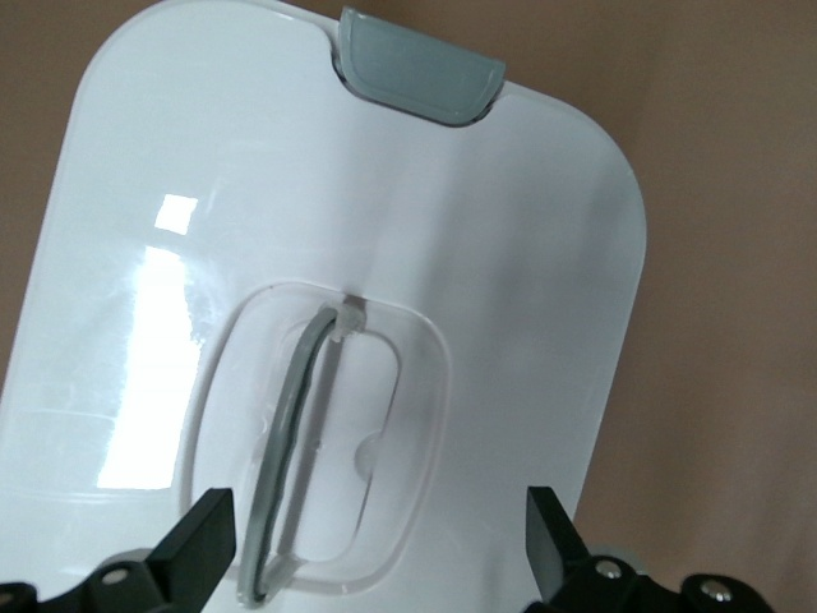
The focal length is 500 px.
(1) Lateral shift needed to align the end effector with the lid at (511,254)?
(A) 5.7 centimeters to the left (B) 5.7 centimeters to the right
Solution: (B)
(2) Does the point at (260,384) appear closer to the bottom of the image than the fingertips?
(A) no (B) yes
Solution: (A)
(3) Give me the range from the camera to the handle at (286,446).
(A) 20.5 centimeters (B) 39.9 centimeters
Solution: (A)
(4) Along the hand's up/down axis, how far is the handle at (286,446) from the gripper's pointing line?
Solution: 0.3 centimeters up
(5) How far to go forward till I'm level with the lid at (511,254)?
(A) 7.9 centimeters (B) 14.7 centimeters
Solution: (A)
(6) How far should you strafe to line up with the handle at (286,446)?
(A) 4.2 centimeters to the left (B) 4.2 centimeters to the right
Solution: (A)
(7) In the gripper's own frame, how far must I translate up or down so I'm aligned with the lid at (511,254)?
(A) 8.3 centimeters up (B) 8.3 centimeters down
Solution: (A)
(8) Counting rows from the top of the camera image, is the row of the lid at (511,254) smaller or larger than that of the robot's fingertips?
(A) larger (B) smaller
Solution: (B)
